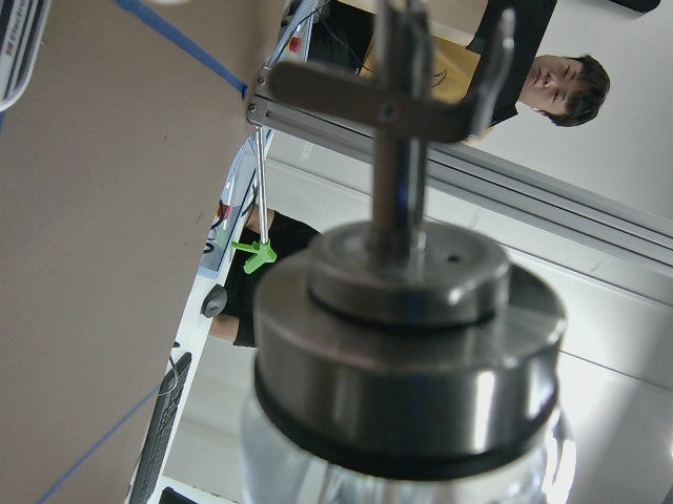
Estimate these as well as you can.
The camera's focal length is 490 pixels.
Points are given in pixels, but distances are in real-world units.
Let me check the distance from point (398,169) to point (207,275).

88.6 centimetres.

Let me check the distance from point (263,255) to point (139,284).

77.9 centimetres.

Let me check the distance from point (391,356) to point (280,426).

5.4 centimetres.

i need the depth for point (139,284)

45.9 centimetres.

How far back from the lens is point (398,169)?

16.9 centimetres.

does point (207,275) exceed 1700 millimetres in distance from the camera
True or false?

False.

